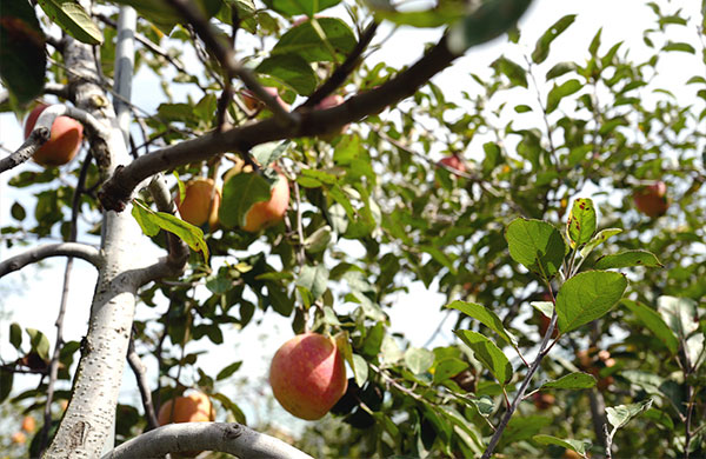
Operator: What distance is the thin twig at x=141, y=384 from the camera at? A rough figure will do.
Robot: 107 cm
